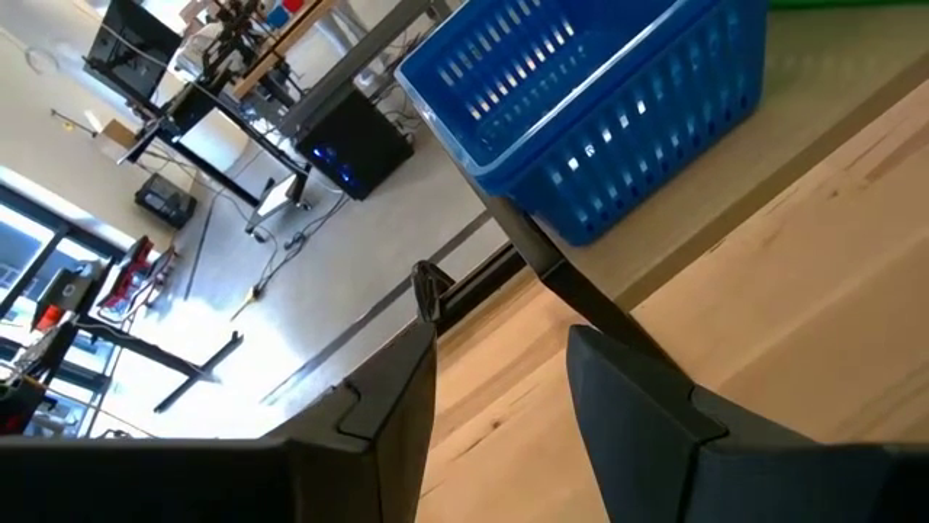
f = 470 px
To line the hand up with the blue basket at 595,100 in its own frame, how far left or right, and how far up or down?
right: 28 mm, up: 54 mm
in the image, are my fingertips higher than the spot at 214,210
no
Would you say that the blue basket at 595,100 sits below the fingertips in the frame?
no
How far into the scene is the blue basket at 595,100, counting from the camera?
142 mm
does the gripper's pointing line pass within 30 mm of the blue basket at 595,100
no
